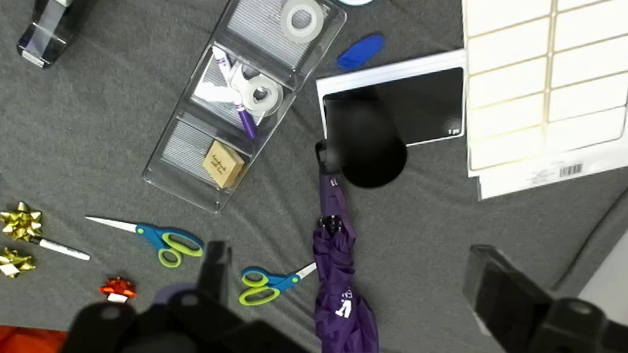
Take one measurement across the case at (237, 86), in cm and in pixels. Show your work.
Real size ≈ 14.2 cm
Edges: (196, 64), (287, 114)
Size in pixels = √((287 - 196)² + (114 - 64)²) = 104 px
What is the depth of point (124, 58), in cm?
59.9
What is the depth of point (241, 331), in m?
0.097
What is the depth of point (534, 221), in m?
0.750
